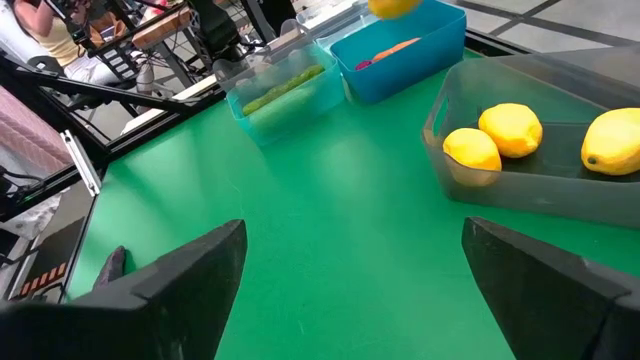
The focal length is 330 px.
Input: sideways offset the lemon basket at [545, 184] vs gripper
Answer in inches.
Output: To line the gripper up with the lemon basket at [545, 184], it needs to move 6.8 in to the right.
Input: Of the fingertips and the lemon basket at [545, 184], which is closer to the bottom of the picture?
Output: The fingertips are nearer the bottom of the picture than the lemon basket at [545, 184].
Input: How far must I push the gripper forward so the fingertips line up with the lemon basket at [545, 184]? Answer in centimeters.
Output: The remaining forward travel before the fingers are even with the lemon basket at [545, 184] is 15.1 cm.
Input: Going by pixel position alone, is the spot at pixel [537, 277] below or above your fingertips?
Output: In the 2D image, the spot at pixel [537, 277] is below the fingertips.
